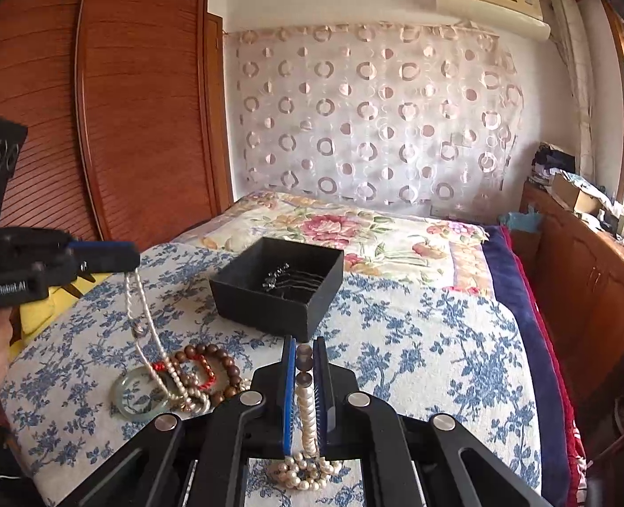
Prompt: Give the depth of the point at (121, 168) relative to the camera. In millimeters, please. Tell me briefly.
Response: Measured from the camera, the point at (121, 168) is 843 millimeters away.

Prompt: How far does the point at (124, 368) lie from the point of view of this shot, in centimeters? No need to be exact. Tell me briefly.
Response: The point at (124, 368) lies at roughly 25 centimeters from the camera.

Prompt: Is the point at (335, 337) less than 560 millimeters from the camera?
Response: Yes.

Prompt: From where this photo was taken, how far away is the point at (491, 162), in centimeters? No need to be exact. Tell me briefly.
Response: The point at (491, 162) has a depth from the camera of 163 centimeters.

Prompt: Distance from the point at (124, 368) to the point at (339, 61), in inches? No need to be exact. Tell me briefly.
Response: The straight-line distance between the point at (339, 61) and the point at (124, 368) is 86 inches.

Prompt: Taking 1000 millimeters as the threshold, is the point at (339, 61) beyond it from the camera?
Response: Yes.

